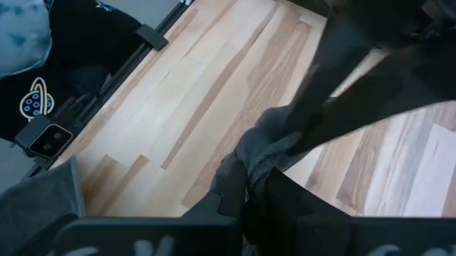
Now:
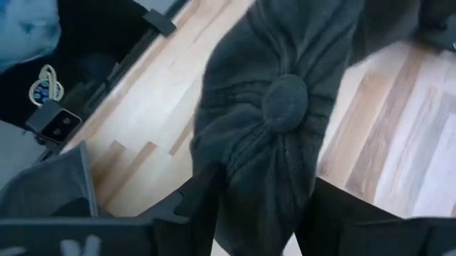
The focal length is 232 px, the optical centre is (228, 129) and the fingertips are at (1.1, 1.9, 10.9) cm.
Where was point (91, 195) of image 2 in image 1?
[81, 211]
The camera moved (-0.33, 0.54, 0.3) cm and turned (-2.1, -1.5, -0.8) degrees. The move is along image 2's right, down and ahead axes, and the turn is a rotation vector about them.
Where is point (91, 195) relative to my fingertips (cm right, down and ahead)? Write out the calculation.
Same point in image 1: (81, 211)
Lens distortion: small
Corrected for the turn = (81, 211) rotated by (2.1, 1.5, 0.8) degrees = (90, 198)
Disparity in y = 198 - 195 = 3 px, too small to triangulate
Depth ~ 23.7 cm
Right of the camera ~ -14.1 cm
Down from the camera ~ 6.9 cm
Offset = (right, down, depth) - fingertips = (-14.1, 6.9, 23.7) - (1.1, 1.9, 10.9) = (-15.2, 5.0, 12.8) cm
Between the fingers? no
